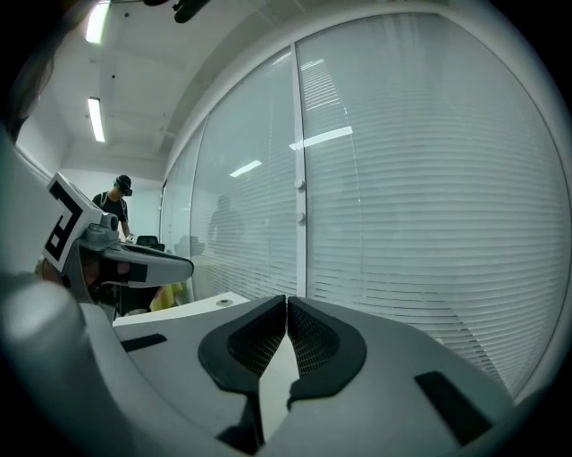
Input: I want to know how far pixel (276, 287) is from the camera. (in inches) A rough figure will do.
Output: Approximately 18 inches.
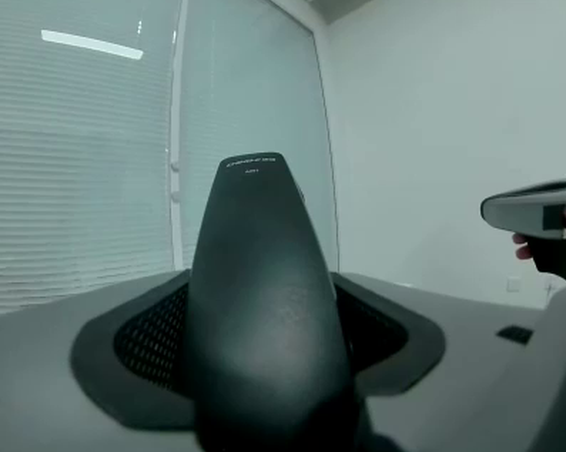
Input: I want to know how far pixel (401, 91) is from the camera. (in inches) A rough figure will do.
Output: Approximately 48 inches.
